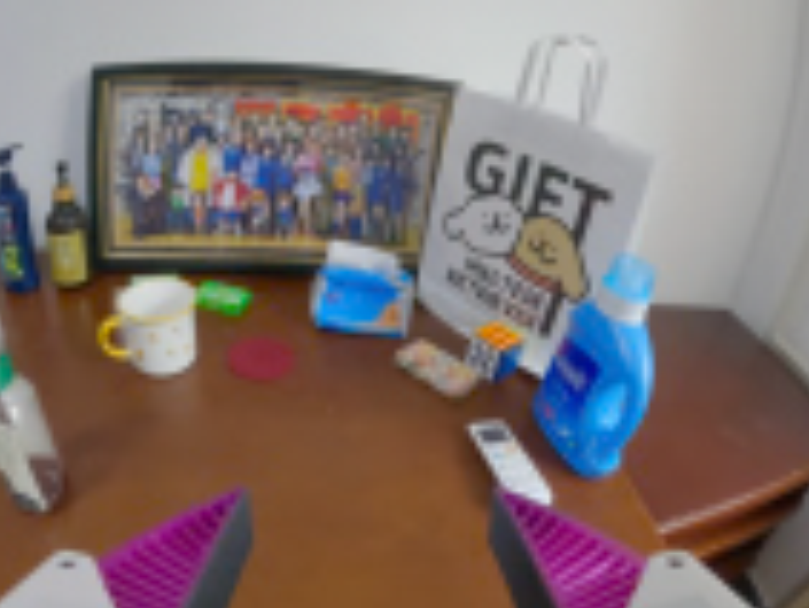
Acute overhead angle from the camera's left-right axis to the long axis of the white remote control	72 deg
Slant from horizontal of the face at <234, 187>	79 deg
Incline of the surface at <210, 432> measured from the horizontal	0 deg
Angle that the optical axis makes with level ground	29 deg
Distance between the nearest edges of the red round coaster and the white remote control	23.4 cm
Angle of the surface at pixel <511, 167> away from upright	2 deg
